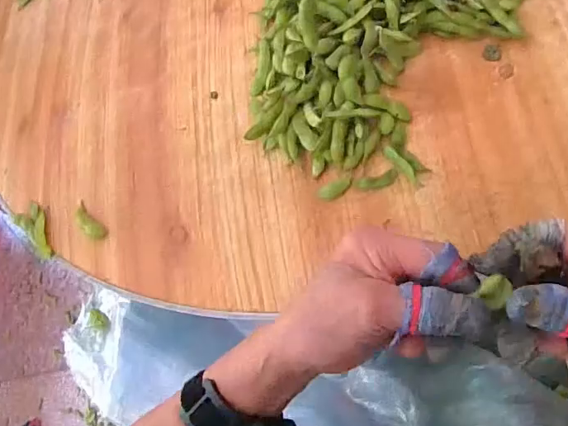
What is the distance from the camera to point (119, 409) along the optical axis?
0.43 m

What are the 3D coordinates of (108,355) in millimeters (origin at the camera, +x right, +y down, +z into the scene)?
(-178, 137, 467)

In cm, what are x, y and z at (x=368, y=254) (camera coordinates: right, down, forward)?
(4.5, 2.2, 26.6)

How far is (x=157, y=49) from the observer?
47.4 centimetres

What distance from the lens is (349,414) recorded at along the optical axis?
380 mm

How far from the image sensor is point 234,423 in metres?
0.28

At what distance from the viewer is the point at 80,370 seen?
0.49 metres

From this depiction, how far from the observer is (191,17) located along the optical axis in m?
0.47

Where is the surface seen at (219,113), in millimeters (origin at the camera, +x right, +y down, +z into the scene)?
(-58, -84, 432)

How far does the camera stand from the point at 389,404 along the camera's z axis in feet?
1.22

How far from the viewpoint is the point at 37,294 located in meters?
1.33

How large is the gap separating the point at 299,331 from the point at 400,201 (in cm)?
14.4

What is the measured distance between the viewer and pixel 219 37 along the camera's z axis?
0.45 metres

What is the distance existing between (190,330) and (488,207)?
0.933ft
